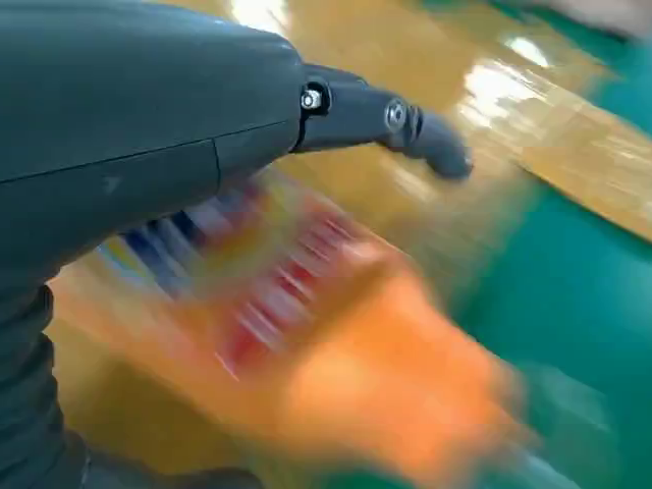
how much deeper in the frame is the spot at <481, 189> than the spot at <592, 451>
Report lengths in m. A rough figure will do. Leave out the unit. 0.08
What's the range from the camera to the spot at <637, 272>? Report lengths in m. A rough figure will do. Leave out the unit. 0.23
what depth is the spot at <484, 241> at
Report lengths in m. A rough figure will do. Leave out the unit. 0.24
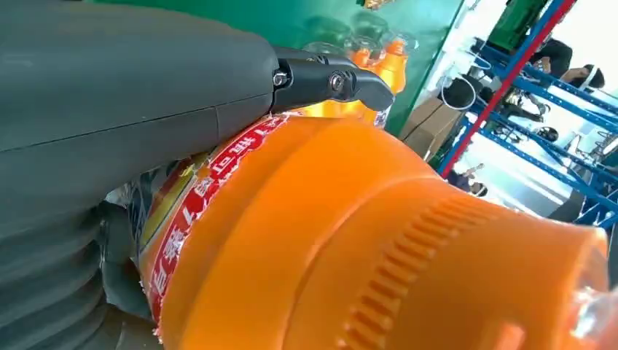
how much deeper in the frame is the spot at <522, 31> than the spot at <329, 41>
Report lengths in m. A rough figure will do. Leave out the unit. 1.28
